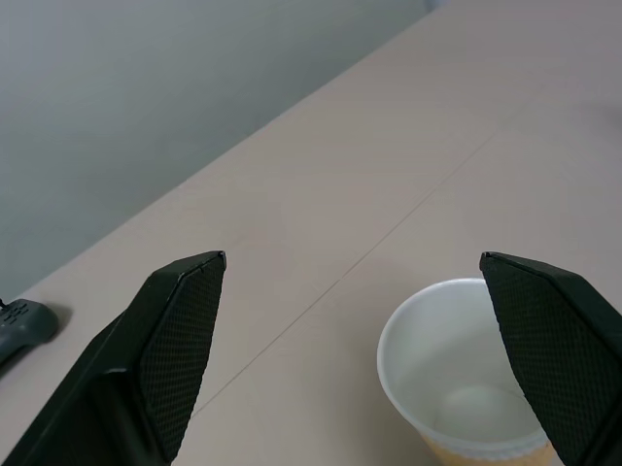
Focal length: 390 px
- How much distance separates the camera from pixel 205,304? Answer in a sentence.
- Measured from the camera, pixel 205,304 is 3.4 inches away.
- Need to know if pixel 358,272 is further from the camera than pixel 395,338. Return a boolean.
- True
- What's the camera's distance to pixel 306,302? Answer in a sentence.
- Looking through the camera, pixel 306,302 is about 12.6 inches away.
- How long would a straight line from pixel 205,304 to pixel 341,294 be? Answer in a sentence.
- From pixel 205,304 to pixel 341,294 it is 9.4 inches.
